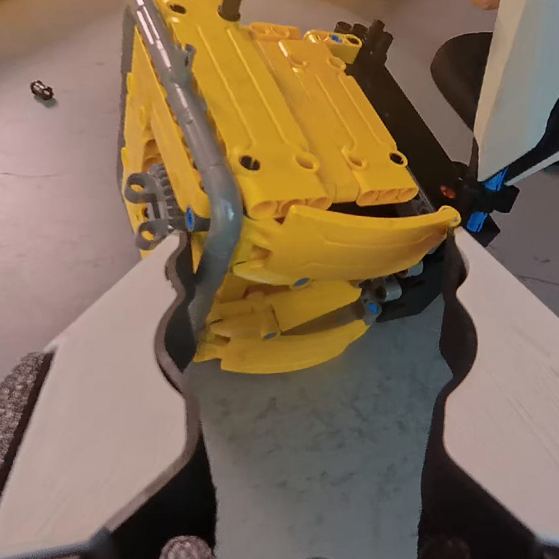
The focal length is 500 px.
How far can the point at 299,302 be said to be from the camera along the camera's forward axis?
0.551 feet

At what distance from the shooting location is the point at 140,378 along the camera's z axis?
0.286 ft

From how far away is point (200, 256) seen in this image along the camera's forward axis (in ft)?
0.457

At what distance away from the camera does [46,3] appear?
0.318 metres

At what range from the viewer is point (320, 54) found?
0.569ft

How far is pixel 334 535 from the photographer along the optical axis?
6.51 inches

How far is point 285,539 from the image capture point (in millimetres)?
163

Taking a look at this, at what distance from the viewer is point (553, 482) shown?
65mm
